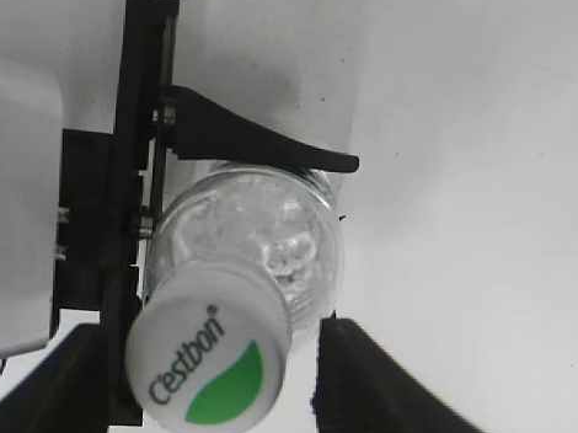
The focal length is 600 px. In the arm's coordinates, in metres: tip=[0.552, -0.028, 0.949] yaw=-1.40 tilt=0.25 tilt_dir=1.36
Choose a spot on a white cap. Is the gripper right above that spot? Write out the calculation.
White cap: pixel (208, 368)
Where the gripper would land: (213, 364)
Gap right in the picture: about 0.000 m
Gap up in the picture: about 0.002 m
Picture right, in the arm's axes = (cos(yaw), sin(yaw)) = (cos(-1.40), sin(-1.40)) = (0.170, -0.985)
Picture up, in the arm's axes = (-sin(yaw), cos(yaw)) = (0.985, 0.170)
Move = gap right * picture right + gap up * picture up = 0.000 * (0.170, -0.985) + 0.002 * (0.985, 0.170) = (0.002, 0.000) m
Target = tip + move = (0.552, -0.028) + (0.002, 0.000) = (0.554, -0.028) m
Length of the move = sqrt(0.002^2 + 0.000^2) = 0.002 m
Lined up (within 0.02 m)? 0.002 < 0.02, so yes
